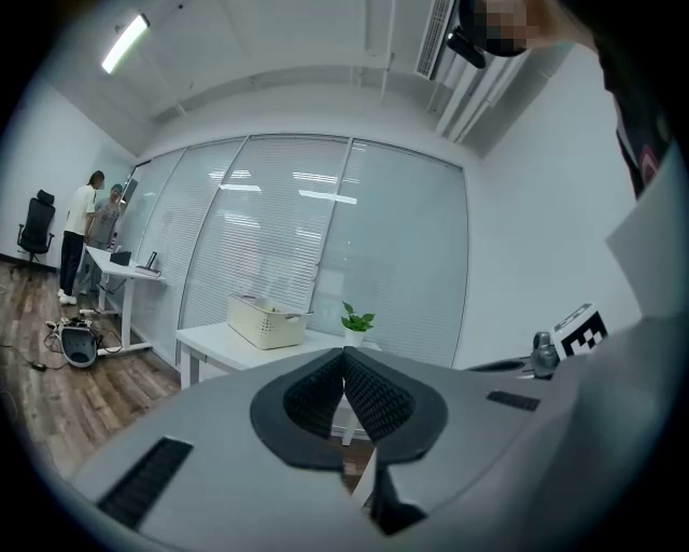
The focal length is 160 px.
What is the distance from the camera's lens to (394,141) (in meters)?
1.260

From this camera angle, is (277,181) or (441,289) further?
(277,181)

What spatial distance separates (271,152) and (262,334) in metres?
1.578

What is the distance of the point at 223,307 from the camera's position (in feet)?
3.334

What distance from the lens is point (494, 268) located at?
42.07 inches

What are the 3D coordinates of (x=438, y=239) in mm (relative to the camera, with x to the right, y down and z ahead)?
(710, -247, 1103)

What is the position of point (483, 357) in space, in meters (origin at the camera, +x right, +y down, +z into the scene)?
(1.106, 0.669, 0.959)

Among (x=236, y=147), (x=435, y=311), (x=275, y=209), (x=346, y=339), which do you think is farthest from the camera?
(x=236, y=147)

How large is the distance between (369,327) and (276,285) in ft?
2.181

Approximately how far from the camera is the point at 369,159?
4.008ft

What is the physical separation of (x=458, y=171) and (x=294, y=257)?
167.9 centimetres

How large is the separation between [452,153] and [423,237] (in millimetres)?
1118

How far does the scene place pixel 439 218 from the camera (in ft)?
3.713

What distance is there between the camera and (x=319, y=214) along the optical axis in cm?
112.7

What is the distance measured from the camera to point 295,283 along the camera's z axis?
1045 millimetres

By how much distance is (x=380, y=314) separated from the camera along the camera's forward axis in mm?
1020

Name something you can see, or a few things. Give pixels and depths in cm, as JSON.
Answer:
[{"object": "basket", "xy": [267, 320], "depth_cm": 51.4}]

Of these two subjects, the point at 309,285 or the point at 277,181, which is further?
the point at 277,181
